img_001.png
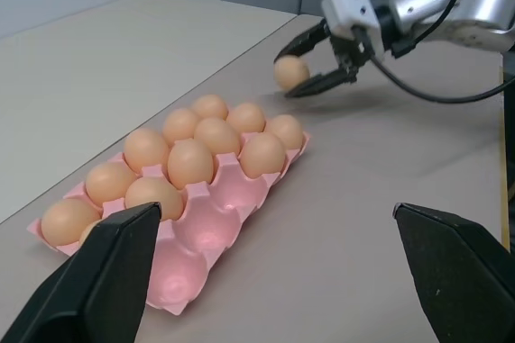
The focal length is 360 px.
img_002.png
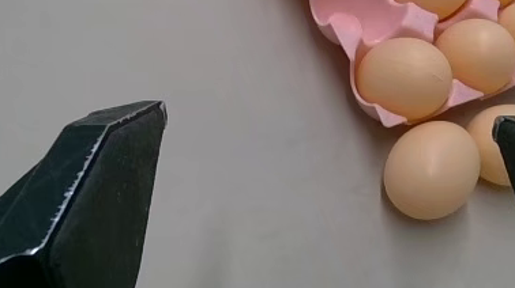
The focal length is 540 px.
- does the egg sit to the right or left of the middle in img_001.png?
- left
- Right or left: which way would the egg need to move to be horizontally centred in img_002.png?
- left
